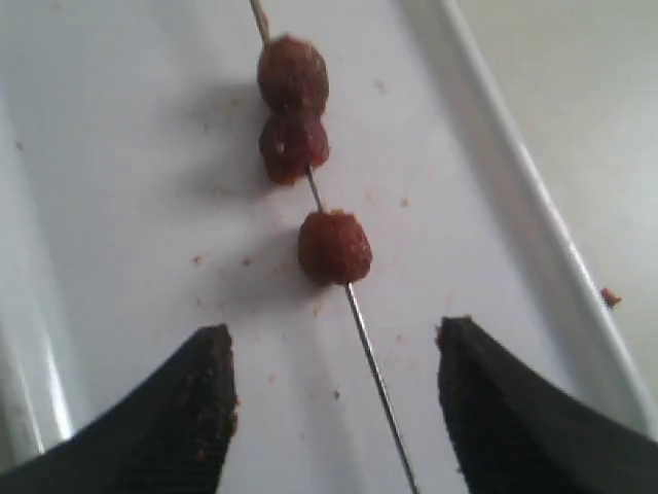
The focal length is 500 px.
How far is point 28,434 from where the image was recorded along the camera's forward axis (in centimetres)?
14.5

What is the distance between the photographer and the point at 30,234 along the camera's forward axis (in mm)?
165

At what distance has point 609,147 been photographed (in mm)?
225

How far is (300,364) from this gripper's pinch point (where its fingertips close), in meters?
0.053

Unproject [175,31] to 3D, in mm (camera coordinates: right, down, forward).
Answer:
(-58, -74, 197)

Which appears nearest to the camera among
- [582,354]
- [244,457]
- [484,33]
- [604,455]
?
[604,455]

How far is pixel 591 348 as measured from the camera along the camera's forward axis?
18.9 cm

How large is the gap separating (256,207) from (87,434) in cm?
11.4

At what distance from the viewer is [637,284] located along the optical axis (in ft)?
0.677

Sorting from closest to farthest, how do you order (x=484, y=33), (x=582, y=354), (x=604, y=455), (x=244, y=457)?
(x=604, y=455) → (x=244, y=457) → (x=582, y=354) → (x=484, y=33)

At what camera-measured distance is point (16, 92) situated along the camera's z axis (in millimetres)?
178

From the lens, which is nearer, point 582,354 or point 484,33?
point 582,354

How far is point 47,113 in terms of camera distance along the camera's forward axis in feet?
0.584

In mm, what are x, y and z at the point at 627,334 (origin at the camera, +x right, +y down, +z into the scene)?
(117, 43, 198)

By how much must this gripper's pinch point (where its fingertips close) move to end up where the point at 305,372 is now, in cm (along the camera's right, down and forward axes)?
(-0.9, 1.8, 5.0)

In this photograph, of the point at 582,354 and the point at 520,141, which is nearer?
the point at 582,354

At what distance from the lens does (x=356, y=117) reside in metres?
0.202

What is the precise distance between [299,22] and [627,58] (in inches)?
6.22

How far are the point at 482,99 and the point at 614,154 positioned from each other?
66mm

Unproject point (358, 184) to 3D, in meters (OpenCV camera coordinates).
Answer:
(0.012, -0.015, 0.193)

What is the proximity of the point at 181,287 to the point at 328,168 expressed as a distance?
0.069m

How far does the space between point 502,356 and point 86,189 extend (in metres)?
0.142

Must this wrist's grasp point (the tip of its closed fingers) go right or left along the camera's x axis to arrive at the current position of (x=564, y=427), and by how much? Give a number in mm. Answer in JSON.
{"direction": "right", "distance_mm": 32}

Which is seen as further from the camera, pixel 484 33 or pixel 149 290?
pixel 484 33

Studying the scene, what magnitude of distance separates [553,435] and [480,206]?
139mm

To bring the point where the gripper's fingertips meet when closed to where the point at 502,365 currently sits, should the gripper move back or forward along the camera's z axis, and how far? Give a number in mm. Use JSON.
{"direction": "back", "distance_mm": 28}

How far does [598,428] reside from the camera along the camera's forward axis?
0.072 metres
